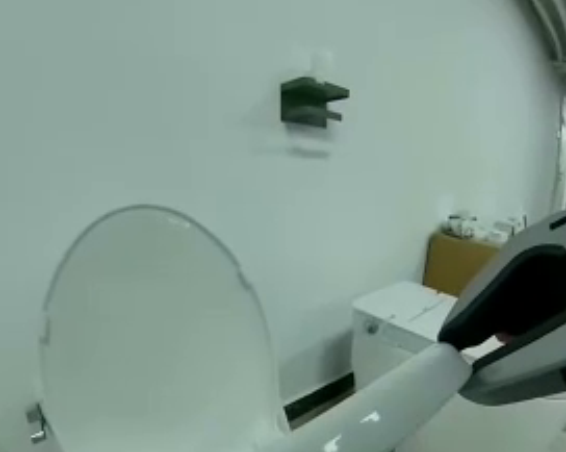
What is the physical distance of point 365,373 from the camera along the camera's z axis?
882mm

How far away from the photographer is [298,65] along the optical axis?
896mm

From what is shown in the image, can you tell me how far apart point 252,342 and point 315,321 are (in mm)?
597

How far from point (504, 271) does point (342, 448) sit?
0.16m

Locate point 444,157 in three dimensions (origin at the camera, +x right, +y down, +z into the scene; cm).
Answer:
(74.6, -34.9, 145.8)

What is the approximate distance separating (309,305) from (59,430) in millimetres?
823

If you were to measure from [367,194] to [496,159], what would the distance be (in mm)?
1396

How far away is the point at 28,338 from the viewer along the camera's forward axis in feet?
1.67

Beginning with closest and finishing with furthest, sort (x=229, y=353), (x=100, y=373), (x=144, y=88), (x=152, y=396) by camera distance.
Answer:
(x=100, y=373), (x=152, y=396), (x=229, y=353), (x=144, y=88)

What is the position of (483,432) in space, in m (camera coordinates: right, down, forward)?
(0.570, 0.519, 0.657)

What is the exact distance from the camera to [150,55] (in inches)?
25.64

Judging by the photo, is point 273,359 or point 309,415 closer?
point 273,359

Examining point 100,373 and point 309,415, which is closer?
point 100,373

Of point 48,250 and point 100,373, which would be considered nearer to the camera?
point 100,373

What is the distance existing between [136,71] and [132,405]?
2.117 ft

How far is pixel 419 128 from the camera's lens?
1300 mm

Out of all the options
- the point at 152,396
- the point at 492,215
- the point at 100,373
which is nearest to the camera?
the point at 100,373

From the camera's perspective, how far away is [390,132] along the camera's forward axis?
118.0cm

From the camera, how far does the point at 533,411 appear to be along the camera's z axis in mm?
595

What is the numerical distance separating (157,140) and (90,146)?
0.463ft

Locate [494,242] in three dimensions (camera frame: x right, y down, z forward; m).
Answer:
(0.935, 0.026, 1.295)

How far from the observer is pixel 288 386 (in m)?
0.99

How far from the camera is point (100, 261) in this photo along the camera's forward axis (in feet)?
1.19
